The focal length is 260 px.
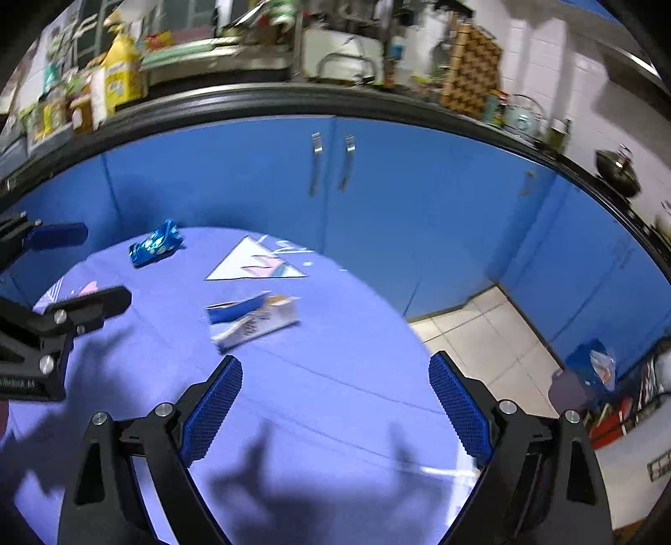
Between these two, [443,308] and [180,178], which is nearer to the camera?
[180,178]

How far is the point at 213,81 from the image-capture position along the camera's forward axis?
0.552m

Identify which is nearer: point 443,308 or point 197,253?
point 197,253

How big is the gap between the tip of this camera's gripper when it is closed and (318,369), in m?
0.091

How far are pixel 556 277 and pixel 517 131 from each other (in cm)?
72.9

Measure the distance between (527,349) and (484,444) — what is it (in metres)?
1.289

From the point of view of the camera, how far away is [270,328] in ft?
0.763

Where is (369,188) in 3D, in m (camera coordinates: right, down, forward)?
(0.069, -0.191, 0.485)

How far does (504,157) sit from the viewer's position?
548 millimetres

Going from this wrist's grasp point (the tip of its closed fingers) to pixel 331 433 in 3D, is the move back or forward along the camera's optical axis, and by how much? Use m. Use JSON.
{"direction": "forward", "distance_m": 0.044}

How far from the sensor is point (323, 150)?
15.21 inches

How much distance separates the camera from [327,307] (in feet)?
0.860

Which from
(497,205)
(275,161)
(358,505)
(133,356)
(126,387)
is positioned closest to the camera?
(358,505)

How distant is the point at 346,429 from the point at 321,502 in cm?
6.2

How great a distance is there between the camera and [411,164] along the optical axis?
479mm

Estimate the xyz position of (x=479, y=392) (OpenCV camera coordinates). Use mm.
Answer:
(53, 39, 78)

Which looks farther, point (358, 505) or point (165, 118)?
point (165, 118)

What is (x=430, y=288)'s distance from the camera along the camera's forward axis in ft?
2.894

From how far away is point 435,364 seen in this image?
0.107 m

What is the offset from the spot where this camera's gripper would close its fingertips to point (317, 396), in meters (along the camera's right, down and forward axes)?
(-0.015, 0.053, 0.065)

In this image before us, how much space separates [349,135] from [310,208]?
0.153 meters

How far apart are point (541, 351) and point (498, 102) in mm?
1308

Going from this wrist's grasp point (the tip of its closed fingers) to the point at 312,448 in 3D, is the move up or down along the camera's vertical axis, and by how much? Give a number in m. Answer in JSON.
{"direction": "down", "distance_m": 0.084}

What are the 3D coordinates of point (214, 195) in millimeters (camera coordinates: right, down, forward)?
(-192, -144, 363)

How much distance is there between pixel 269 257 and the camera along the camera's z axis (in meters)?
0.305

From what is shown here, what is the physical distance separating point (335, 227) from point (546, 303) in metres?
1.139

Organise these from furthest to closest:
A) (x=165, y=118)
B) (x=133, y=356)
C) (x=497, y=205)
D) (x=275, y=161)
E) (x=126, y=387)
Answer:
(x=497, y=205)
(x=275, y=161)
(x=165, y=118)
(x=133, y=356)
(x=126, y=387)
